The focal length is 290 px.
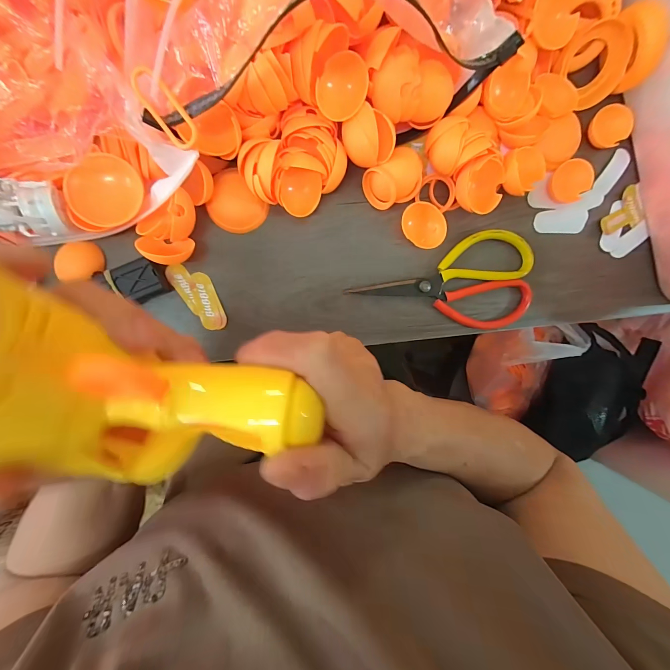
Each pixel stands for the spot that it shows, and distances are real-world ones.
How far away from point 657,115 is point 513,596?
39.5cm

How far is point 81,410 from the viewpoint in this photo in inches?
3.76

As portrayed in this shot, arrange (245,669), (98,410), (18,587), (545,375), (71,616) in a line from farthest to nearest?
(545,375) > (18,587) > (71,616) > (245,669) > (98,410)

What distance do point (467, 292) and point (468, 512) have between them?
18.6cm

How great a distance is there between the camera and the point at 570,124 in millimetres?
267

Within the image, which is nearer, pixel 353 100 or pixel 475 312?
pixel 353 100

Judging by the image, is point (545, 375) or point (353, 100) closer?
point (353, 100)

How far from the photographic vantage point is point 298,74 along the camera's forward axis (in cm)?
20.2

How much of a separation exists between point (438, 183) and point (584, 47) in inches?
6.58

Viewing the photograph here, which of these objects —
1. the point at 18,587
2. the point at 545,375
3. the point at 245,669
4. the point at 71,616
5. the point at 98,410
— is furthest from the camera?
the point at 545,375

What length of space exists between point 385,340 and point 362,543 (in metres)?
0.172

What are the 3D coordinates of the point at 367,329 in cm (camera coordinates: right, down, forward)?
(3.2, -0.5, 28.5)

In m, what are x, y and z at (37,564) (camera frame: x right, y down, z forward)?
(-0.208, 0.160, 0.206)

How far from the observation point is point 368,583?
14.8 cm

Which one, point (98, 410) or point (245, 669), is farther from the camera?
point (245, 669)

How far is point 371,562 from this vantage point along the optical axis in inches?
6.06

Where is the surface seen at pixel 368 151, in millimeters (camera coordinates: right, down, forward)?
(27, -146, 234)

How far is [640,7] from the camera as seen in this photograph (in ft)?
0.764

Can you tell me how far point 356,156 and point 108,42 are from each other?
0.184 metres

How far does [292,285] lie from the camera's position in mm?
272

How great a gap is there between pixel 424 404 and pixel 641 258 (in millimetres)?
297

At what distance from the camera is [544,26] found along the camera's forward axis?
234 mm

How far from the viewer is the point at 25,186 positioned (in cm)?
21.7
